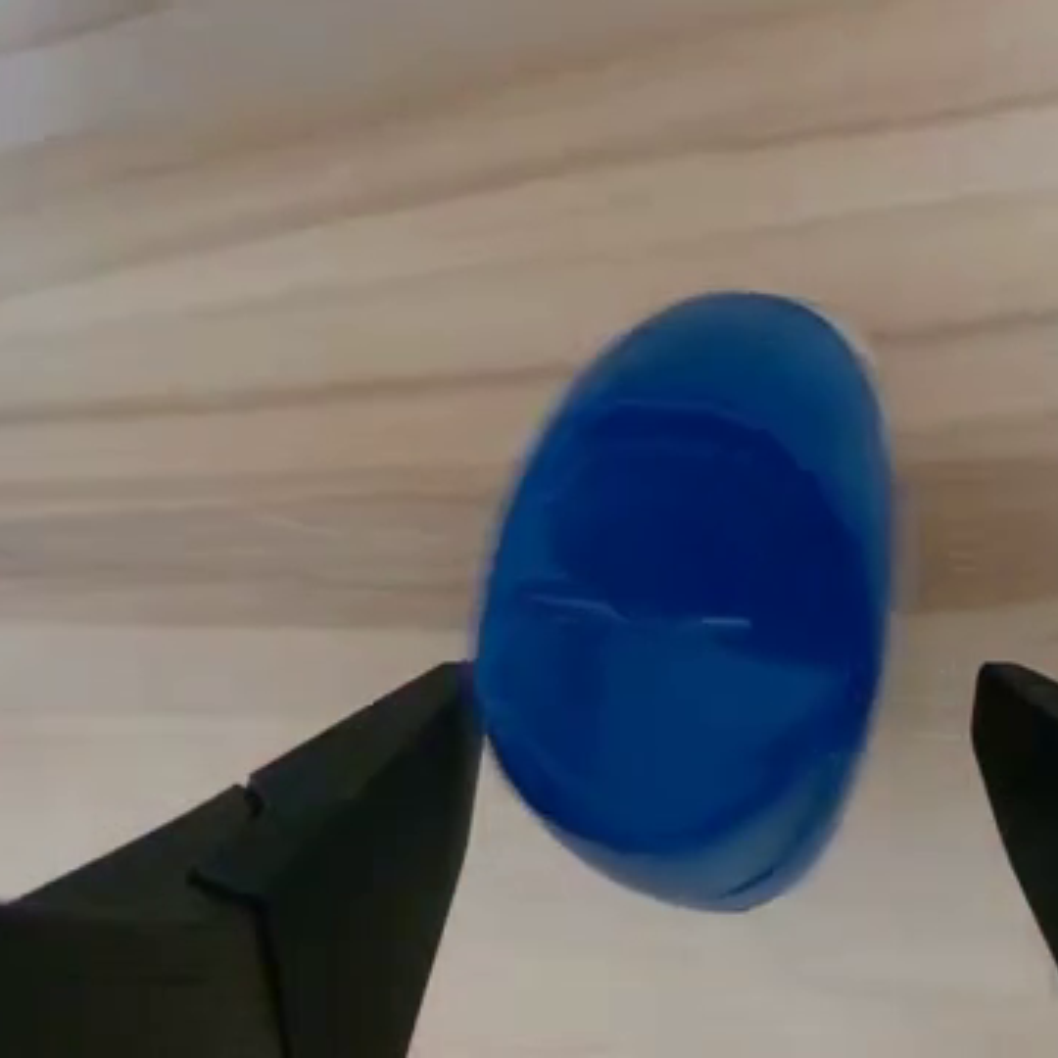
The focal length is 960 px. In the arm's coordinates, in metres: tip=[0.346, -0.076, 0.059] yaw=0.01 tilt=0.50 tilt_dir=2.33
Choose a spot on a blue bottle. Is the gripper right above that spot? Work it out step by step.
Blue bottle: pixel (686, 612)
Where the gripper would land: (740, 695)
Gap right in the picture ≈ 0.001 m
Gap up in the picture ≈ 0.011 m
Picture right, in the arm's axes = (cos(yaw), sin(yaw)) = (cos(0.01), sin(0.01)) = (1.000, 0.010)
Picture up, in the arm's axes = (-sin(yaw), cos(yaw)) = (-0.010, 1.000)
Move = gap right × picture right + gap up × picture up = 0.001 × (1.000, 0.010) + 0.011 × (-0.010, 1.000) = (0.001, 0.011) m
New position = tip + move = (0.346, -0.076) + (0.001, 0.011) = (0.347, -0.065) m
Distance to move = √(0.001² + 0.011²) = 0.011 m
Lined up (within 0.02 m)? 0.011 < 0.02, so yes
